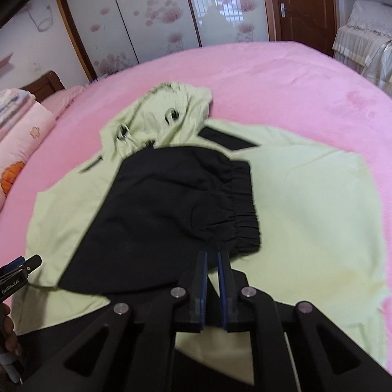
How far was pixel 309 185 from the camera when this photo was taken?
0.17 metres

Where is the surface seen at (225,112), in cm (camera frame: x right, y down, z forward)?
(5.2, -15.4, 31.2)

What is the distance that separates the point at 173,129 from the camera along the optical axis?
0.952 ft

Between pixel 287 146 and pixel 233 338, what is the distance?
0.22 m

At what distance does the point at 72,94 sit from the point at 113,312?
5.142ft

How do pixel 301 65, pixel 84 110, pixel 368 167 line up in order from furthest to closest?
pixel 84 110
pixel 301 65
pixel 368 167

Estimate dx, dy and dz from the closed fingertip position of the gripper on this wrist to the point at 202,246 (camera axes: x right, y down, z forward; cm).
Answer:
(-0.6, 0.2, 4.1)

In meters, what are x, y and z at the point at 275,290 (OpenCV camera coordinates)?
(0.065, 0.078, 0.129)

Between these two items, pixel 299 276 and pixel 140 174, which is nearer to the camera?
pixel 299 276

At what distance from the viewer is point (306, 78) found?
37.0 centimetres

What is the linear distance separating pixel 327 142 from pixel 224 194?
18.3 centimetres

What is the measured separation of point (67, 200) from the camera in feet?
0.87

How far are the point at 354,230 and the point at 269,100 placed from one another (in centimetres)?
29.2

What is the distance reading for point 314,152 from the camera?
0.20 meters

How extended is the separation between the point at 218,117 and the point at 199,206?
193 millimetres

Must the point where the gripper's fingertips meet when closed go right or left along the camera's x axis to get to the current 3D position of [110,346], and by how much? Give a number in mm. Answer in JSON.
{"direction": "left", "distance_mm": 42}

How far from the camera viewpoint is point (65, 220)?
241 millimetres

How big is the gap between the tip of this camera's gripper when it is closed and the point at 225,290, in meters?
0.05

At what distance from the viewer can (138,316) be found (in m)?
0.06

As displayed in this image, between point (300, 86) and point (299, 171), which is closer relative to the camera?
point (299, 171)

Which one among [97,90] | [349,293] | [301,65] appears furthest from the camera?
[97,90]

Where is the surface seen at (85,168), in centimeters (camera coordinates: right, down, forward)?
(-21.6, -5.5, 31.2)

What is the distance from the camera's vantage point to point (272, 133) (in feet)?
0.77

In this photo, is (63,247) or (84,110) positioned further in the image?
(84,110)

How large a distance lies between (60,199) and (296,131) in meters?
0.42

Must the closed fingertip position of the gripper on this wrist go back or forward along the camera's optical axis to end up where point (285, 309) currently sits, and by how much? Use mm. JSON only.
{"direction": "back", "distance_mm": 65}

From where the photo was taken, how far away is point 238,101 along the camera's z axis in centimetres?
33.1
